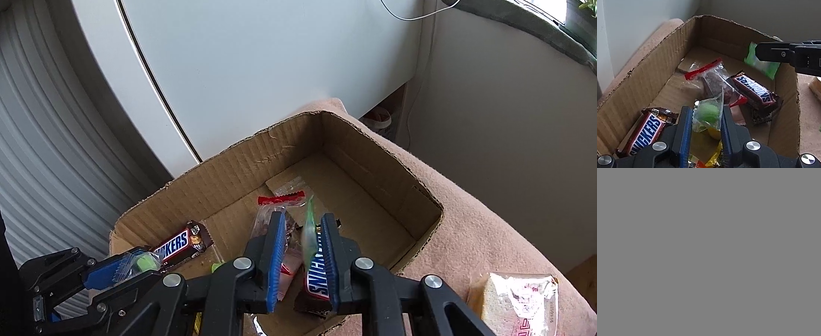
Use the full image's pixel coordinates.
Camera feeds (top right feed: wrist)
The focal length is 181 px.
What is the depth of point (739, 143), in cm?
8.2
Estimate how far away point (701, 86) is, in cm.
24.8
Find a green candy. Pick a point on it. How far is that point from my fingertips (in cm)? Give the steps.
Where the fingertips would meet: at (705, 112), depth ≈ 13.1 cm
Green candy: at (708, 114), depth ≈ 11.2 cm
Forward = object depth - fingertip depth = 11.2 - 13.1 = -1.9 cm
Right of the fingertips ≈ 0.2 cm
Down from the fingertips ≈ -0.4 cm
Distance = sqrt(forward^2 + right^2 + down^2) = sqrt((-1.9)^2 + 0.2^2 + (-0.4)^2) = 2.0 cm
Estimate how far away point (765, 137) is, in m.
0.205
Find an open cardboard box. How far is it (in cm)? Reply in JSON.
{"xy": [639, 75], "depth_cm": 18.0}
